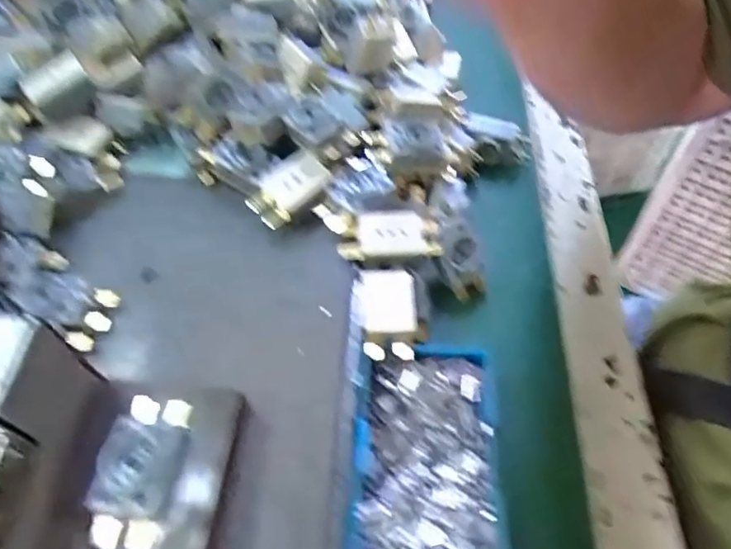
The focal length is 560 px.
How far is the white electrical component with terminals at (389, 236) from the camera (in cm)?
34.0
